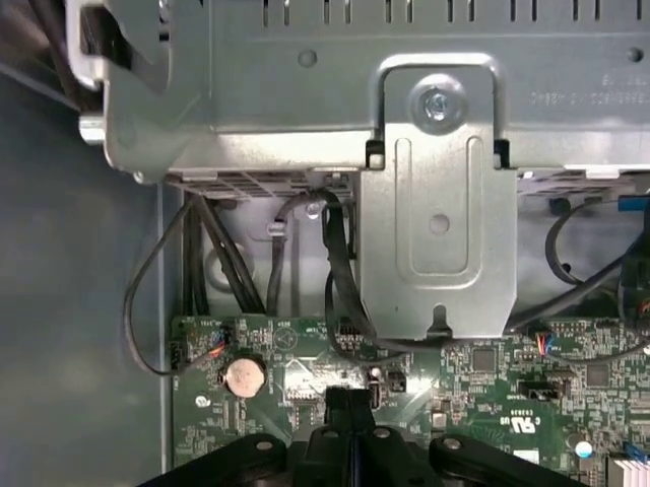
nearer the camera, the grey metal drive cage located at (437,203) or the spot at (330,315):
The grey metal drive cage located at (437,203)
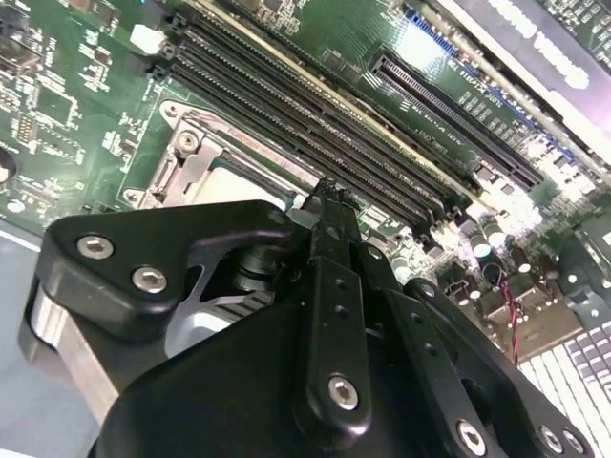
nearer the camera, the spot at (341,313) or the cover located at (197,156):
The spot at (341,313)
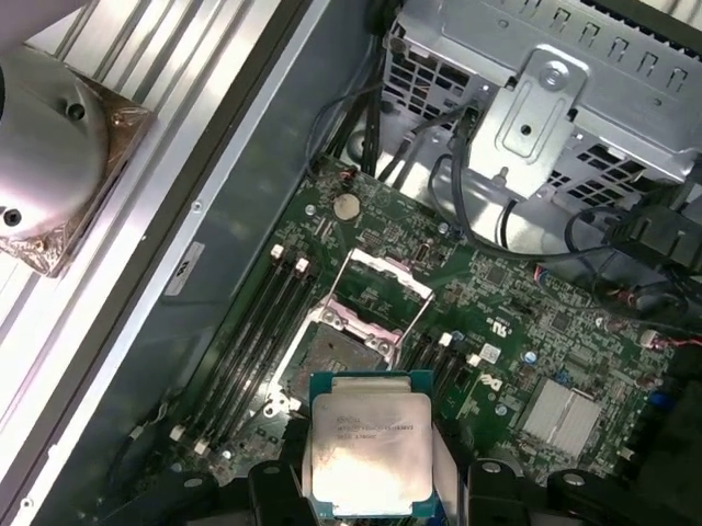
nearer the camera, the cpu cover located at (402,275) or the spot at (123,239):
The cpu cover located at (402,275)
